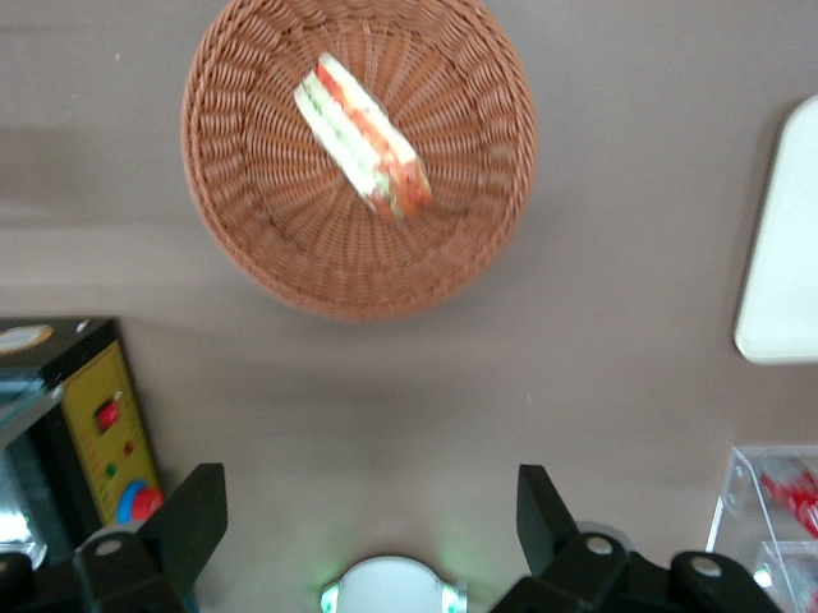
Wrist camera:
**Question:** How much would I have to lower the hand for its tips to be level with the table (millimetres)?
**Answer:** 352 mm.

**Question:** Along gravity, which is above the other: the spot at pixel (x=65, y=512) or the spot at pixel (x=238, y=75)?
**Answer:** The spot at pixel (x=65, y=512).

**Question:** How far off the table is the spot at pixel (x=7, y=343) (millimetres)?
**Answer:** 67 mm.

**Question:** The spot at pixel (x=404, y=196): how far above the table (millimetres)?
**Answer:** 120 mm.

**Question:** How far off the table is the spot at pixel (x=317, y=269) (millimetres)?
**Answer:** 23 mm.

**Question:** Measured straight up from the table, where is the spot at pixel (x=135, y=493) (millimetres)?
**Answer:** 57 mm.

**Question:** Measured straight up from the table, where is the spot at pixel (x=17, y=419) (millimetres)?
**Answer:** 156 mm.

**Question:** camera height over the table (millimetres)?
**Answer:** 482 mm.

